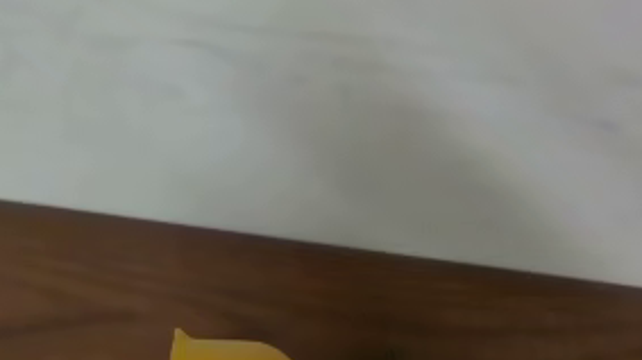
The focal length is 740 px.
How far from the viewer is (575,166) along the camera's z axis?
403mm

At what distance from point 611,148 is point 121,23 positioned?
243 millimetres

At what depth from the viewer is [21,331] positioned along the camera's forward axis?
1.252ft

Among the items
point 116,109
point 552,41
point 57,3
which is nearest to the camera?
point 57,3

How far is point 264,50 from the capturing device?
1.141ft

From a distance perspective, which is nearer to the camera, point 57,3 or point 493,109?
point 57,3

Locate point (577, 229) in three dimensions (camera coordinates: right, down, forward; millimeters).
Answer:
(137, 28, 443)

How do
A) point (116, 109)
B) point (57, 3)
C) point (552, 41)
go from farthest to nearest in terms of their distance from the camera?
point (116, 109)
point (552, 41)
point (57, 3)

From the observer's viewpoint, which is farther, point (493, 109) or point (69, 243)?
point (69, 243)

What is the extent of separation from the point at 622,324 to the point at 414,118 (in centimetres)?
18.6

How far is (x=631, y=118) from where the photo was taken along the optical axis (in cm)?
37.9

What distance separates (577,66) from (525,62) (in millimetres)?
22

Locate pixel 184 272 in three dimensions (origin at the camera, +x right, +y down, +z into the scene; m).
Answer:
(-0.080, 0.055, 0.426)

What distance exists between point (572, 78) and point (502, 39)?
40 millimetres

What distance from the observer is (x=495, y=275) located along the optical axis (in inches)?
18.37

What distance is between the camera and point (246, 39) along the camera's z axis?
1.122 feet

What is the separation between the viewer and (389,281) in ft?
1.475

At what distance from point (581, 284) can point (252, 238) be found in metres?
0.195

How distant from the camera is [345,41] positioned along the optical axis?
34.4 cm

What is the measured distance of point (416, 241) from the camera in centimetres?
45.4

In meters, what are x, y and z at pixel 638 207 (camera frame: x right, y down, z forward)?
(0.161, 0.015, 0.426)

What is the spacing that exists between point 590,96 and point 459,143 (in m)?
0.061

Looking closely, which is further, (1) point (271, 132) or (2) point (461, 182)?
(2) point (461, 182)
